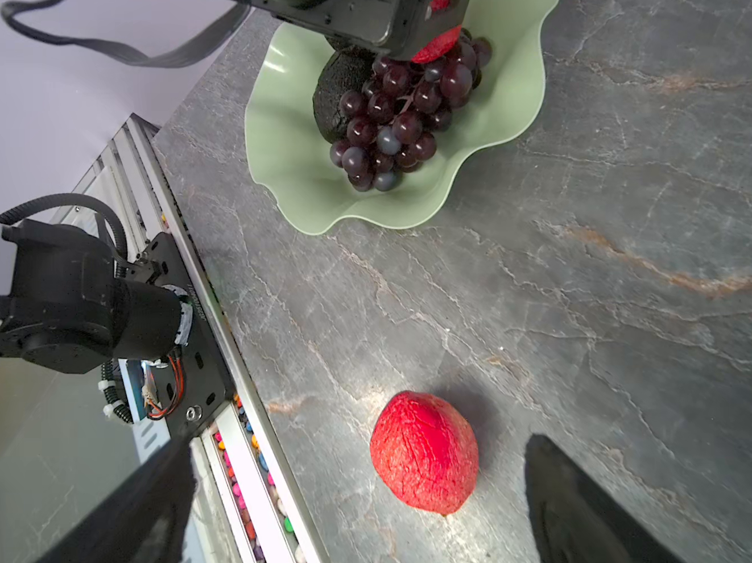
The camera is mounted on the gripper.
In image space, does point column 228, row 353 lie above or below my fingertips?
Above.

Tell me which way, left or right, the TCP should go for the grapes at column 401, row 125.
Right.

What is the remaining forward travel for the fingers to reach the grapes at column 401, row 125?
18.1 centimetres.

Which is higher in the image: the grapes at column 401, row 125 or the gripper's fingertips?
The grapes at column 401, row 125.

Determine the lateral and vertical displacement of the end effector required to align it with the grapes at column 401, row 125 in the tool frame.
Right by 3.1 centimetres, then up by 3.9 centimetres.

